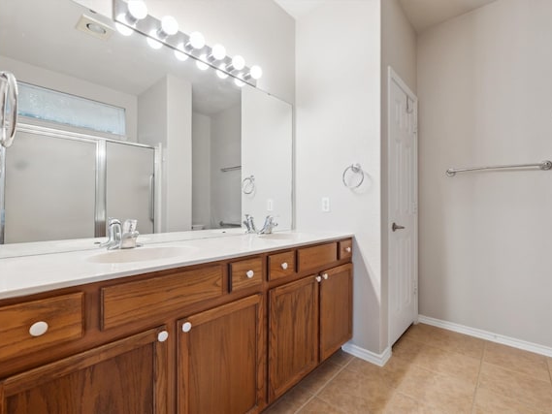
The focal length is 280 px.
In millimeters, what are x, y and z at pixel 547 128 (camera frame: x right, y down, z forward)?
(1883, -544, 1873)

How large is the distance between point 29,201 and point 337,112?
181cm

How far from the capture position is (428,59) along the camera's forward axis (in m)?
2.43

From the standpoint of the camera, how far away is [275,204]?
222 centimetres

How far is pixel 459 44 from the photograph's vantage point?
2.27 m

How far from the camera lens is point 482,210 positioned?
7.06 feet

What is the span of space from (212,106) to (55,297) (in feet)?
4.61

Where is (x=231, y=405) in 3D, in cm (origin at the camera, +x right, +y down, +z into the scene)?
(-18, 81, 115)

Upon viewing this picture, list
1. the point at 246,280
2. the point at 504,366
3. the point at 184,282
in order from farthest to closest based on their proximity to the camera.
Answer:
the point at 504,366 > the point at 246,280 > the point at 184,282

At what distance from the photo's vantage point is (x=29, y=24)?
1.17 meters

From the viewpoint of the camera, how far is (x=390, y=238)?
196 centimetres

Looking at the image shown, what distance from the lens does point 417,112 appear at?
2.46 metres

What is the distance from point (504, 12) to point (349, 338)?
8.79 feet

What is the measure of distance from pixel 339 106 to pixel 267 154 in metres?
0.64

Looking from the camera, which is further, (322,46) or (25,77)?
(322,46)

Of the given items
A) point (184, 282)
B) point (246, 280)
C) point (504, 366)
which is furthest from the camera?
point (504, 366)

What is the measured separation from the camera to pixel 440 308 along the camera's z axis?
7.77ft

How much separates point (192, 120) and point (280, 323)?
126 centimetres

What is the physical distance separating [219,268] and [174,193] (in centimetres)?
70

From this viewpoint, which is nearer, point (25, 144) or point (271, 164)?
point (25, 144)

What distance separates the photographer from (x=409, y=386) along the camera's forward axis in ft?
5.26

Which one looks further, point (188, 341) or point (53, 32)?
point (53, 32)

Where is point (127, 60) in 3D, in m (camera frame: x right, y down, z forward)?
(-0.75, -0.74, 1.45)
